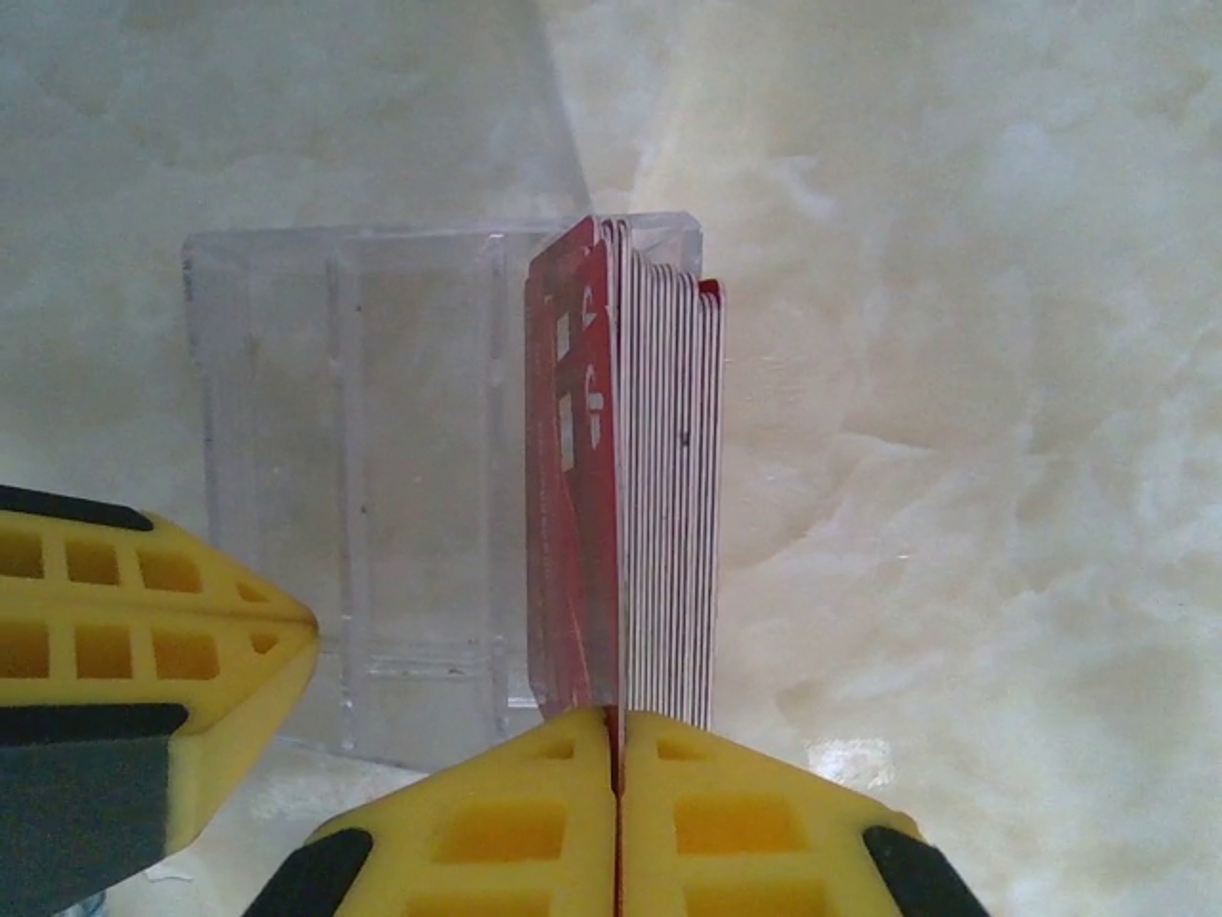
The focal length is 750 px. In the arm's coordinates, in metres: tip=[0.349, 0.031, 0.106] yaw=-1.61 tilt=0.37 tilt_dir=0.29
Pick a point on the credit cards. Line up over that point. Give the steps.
Credit cards: at (669, 478)
Going straight down, the gripper lands at: (626, 708)
Gap right in the image ≈ 0.006 m
Gap up in the image ≈ 0.032 m
Image right, in the arm's axes = (cos(yaw), sin(yaw)) = (cos(-1.61), sin(-1.61)) = (-0.039, -0.999)
Image up, in the arm's axes = (-sin(yaw), cos(yaw)) = (0.999, -0.039)
Move = gap right × image right + gap up × image up = 0.006 × (-0.039, -0.999) + 0.032 × (0.999, -0.039) = (0.032, -0.007) m
Goal = tip + move = (0.349, 0.031) + (0.032, -0.007) = (0.381, 0.024) m
Distance to move = √(0.032² + (-0.007)²) = 0.033 m
Lined up to begin with (within 0.02 m)? 0.033 ≥ 0.02, so no
